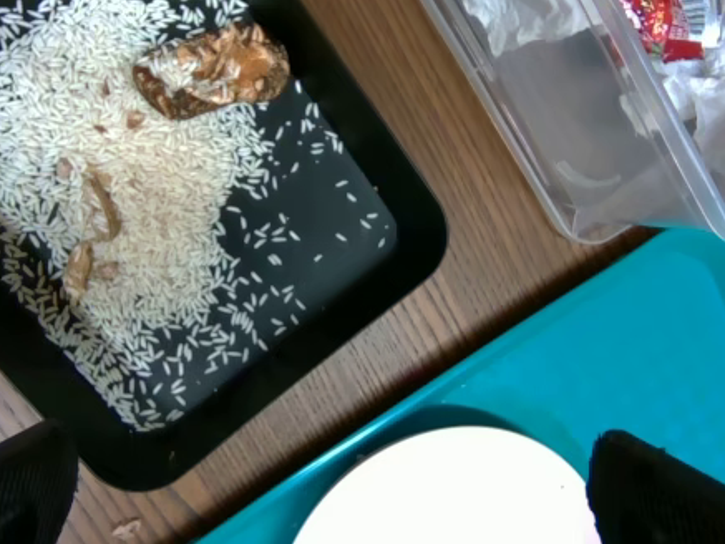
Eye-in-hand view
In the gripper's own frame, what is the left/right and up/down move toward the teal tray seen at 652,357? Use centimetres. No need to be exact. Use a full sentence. To line the gripper up with the teal tray seen at 652,357 in its own frame, it should move 19 cm right and 12 cm down.
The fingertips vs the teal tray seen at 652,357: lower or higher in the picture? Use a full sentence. In the picture, the fingertips appear lower than the teal tray seen at 652,357.
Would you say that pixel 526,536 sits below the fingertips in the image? Yes.
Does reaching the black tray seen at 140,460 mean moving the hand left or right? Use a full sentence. To reach the black tray seen at 140,460, the hand has to go left.
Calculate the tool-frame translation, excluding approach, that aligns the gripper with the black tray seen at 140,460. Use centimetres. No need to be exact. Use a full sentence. To center the black tray seen at 140,460 on the tool axis, the gripper moves 9 cm left and 11 cm down.
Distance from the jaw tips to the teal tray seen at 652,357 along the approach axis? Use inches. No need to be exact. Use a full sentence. The forward distance from the fingertips along the approach axis to the teal tray seen at 652,357 is 7 in.
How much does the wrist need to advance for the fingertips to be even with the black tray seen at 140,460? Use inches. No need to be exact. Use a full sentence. Measured along the approach axis, the fingertips are short of the black tray seen at 140,460 by 4 in.
